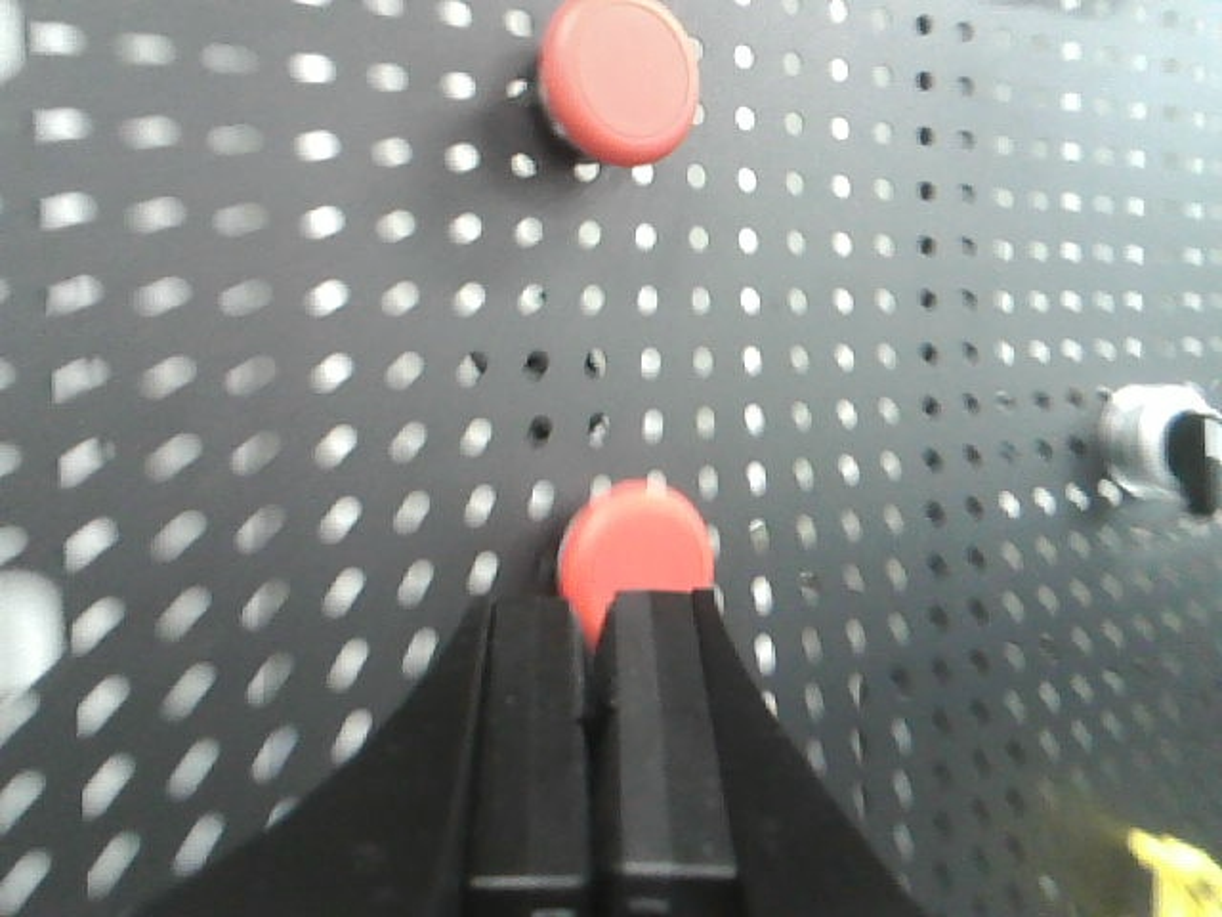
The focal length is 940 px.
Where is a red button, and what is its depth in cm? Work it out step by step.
Position in the image: (634, 545)
Edge pixels: (560, 587), (700, 515)
Size in the image = √((700 − 560)² + (587 − 515)²) = 157 px
Real size ≈ 3.7 cm
Distance = focal length × real size / size in the image = 940 × 3.7 / 157 = 22.2 cm
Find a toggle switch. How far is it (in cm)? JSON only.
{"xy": [1169, 446], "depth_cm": 30.8}
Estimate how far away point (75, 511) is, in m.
0.18
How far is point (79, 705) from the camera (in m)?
0.18
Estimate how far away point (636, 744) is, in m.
0.08
